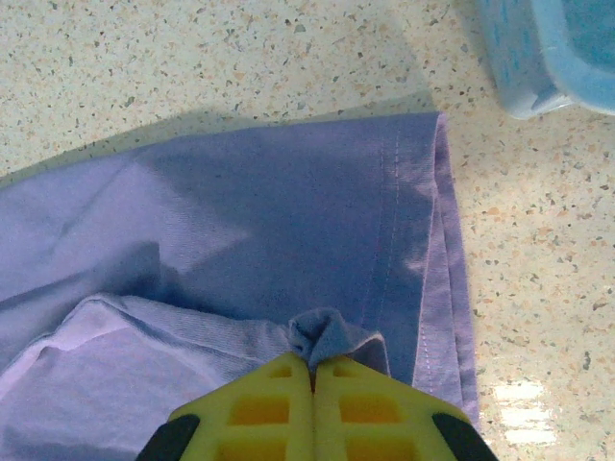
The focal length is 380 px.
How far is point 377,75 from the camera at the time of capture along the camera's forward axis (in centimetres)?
16.8

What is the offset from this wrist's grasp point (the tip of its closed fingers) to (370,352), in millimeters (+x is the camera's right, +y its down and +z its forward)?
(15, -3, 8)

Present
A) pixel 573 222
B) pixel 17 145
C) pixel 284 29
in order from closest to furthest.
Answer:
pixel 573 222
pixel 284 29
pixel 17 145

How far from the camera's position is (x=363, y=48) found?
169 mm

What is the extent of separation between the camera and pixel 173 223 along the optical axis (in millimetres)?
195

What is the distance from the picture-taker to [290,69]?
17.9cm

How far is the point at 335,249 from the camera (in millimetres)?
179

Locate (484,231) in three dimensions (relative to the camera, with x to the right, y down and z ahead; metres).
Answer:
(0.076, -0.001, 0.163)

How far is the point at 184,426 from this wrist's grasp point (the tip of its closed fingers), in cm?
3.9

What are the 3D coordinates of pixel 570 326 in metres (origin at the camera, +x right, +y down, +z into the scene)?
(0.110, 0.039, 0.157)

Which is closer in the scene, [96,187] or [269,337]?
[269,337]

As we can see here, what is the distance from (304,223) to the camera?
182 millimetres

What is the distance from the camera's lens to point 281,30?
17.8 centimetres

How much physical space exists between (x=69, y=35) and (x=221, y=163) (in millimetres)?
123

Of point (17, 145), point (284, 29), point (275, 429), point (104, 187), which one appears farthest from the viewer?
point (17, 145)

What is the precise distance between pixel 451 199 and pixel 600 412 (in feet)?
0.359

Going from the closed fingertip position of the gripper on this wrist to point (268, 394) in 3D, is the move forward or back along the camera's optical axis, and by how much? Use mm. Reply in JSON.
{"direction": "back", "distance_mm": 21}

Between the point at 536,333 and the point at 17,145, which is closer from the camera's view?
the point at 536,333

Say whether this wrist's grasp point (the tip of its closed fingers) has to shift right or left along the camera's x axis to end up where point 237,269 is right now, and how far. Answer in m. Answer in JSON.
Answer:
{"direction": "left", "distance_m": 0.037}

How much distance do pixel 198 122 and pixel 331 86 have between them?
0.234 ft

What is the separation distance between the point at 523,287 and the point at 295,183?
11.1 centimetres

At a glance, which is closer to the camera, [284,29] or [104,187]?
[284,29]

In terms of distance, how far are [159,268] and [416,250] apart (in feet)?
0.440

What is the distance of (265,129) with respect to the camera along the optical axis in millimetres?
180

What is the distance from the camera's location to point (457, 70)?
0.159m

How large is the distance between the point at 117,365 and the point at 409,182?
0.197 metres

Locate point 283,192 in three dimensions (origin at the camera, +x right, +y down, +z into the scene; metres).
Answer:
(-0.012, -0.020, 0.183)
